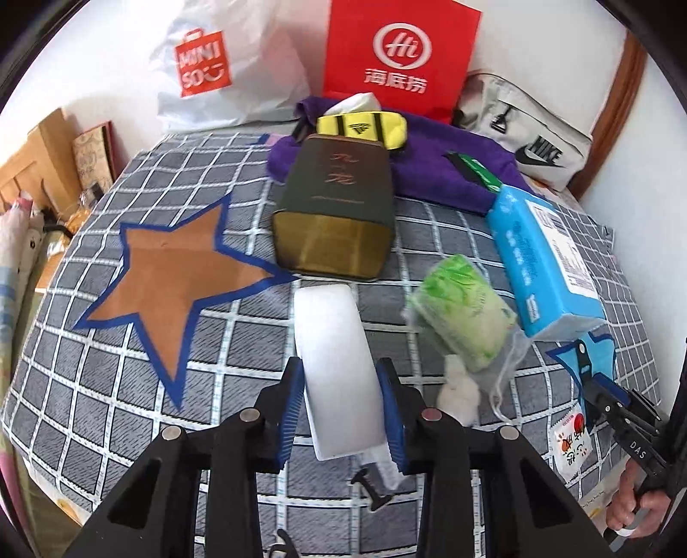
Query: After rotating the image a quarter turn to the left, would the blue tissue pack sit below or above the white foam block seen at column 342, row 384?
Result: above
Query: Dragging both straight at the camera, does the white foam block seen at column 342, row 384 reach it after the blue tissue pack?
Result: no
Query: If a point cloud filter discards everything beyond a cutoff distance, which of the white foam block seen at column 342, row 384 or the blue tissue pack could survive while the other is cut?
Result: the white foam block
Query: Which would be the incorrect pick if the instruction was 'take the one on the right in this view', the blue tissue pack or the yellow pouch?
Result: the yellow pouch
